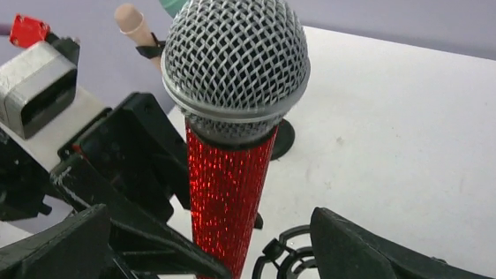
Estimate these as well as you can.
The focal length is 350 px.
Compute the distance from the fingertips to the red microphone @ <235, 61>. 0.069 metres
